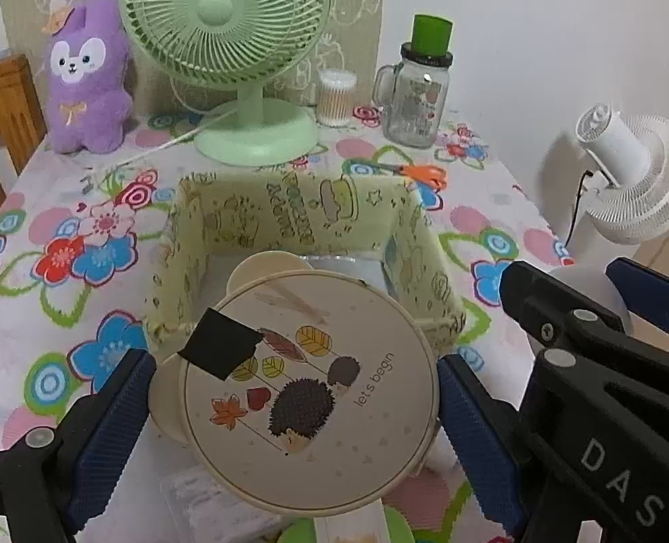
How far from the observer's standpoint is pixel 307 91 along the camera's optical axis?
0.617 m

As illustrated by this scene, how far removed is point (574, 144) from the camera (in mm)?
814

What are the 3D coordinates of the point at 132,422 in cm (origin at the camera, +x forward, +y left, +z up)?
(9.3, 5.1, -4.0)

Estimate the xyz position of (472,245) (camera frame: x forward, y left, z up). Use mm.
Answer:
(439, -153, 27)

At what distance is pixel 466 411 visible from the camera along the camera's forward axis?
94mm

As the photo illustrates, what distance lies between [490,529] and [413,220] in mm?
248

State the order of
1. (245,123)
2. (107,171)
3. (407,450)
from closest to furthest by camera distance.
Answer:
(407,450)
(107,171)
(245,123)

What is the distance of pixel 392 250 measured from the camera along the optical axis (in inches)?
14.39

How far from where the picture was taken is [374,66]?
60.7 centimetres

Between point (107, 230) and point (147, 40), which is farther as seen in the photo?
point (107, 230)

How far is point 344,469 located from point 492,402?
41 mm

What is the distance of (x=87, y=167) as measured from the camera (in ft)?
1.540

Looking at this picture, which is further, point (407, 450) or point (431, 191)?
point (431, 191)

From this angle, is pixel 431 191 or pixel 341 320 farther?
pixel 431 191

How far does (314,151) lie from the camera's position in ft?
1.752

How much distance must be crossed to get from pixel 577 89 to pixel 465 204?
0.513m

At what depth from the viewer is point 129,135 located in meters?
0.533

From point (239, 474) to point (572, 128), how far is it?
0.962 metres

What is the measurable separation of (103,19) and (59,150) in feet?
0.661

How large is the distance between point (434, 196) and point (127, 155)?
0.410 m

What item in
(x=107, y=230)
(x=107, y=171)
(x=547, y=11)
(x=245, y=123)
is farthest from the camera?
(x=547, y=11)

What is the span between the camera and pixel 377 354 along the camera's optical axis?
0.117 metres

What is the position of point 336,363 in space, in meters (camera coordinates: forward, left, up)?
(0.114, -0.001, -0.026)
